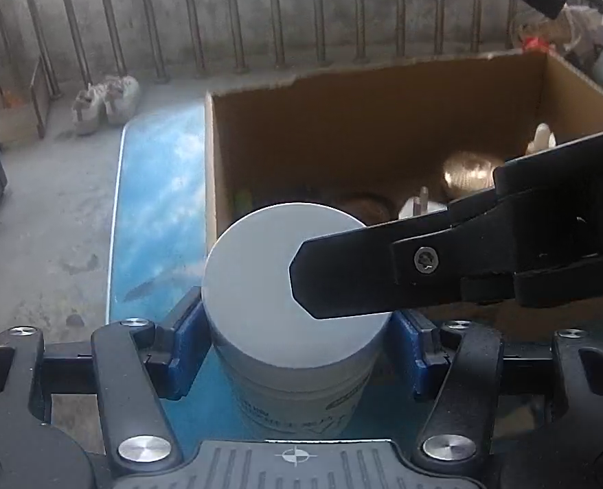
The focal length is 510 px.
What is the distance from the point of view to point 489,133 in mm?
434

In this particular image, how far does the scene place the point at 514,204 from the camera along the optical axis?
70 mm

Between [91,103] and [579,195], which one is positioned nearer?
[579,195]

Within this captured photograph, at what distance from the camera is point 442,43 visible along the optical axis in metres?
1.71

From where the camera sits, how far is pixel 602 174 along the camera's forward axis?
0.201 feet

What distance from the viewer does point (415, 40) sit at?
5.606 ft

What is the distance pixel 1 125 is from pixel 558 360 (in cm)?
175.8

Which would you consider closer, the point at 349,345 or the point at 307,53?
the point at 349,345

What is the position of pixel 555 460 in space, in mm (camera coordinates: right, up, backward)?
(33, -30, -59)

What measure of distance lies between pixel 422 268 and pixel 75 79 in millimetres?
1913

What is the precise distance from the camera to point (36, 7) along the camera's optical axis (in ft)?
4.91

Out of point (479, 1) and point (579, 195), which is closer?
point (579, 195)

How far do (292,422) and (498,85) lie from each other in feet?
1.20

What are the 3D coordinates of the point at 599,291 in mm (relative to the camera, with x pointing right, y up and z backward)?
(41, -8, -64)

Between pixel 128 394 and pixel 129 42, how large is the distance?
1.81m

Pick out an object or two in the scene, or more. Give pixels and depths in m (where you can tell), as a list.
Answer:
- blue table (159, 208): 0.453 m
- flat white lid (269, 276): 0.123 m
- open cardboard box (228, 139)

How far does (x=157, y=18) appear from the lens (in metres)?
1.59

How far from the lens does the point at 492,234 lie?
0.07m
